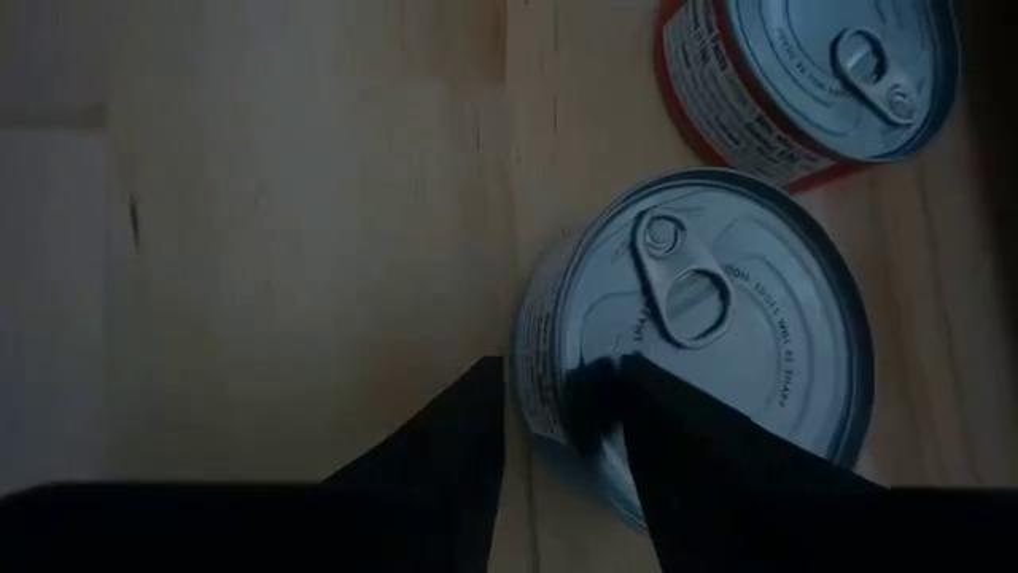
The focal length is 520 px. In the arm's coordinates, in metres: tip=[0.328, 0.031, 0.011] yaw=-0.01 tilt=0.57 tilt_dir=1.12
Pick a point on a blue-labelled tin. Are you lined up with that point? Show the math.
Blue-labelled tin: pixel (700, 319)
Where the gripper would land: (564, 378)
Error right in the picture ≈ 0.032 m
Error up in the picture ≈ 0.012 m
Picture right, in the arm's axes = (cos(yaw), sin(yaw)) = (cos(-0.01), sin(-0.01)) = (1.000, -0.010)
Picture up, in the arm's axes = (-sin(yaw), cos(yaw)) = (0.010, 1.000)
Move = error right × picture right + error up × picture up = 0.032 × (1.000, -0.010) + 0.012 × (0.010, 1.000) = (0.032, 0.012) m
Goal = tip + move = (0.328, 0.031) + (0.032, 0.012) = (0.360, 0.043) m
Distance to move = √(0.032² + 0.012²) = 0.034 m
Lined up (within 0.02 m)? 0.034 ≥ 0.02, so no
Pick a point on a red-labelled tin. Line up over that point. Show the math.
Red-labelled tin: pixel (812, 80)
Where the gripper would land: (564, 378)
Error right in the picture ≈ 0.071 m
Error up in the picture ≈ 0.078 m
Picture right, in the arm's axes = (cos(yaw), sin(yaw)) = (cos(-0.01), sin(-0.01)) = (1.000, -0.010)
Picture up, in the arm's axes = (-sin(yaw), cos(yaw)) = (0.010, 1.000)
Move = error right × picture right + error up × picture up = 0.071 × (1.000, -0.010) + 0.078 × (0.010, 1.000) = (0.072, 0.077) m
Goal = tip + move = (0.328, 0.031) + (0.072, 0.077) = (0.400, 0.108) m
Distance to move = √(0.072² + 0.077²) = 0.105 m
Lined up before moving (within 0.02 m)? 0.105 ≥ 0.02, so no
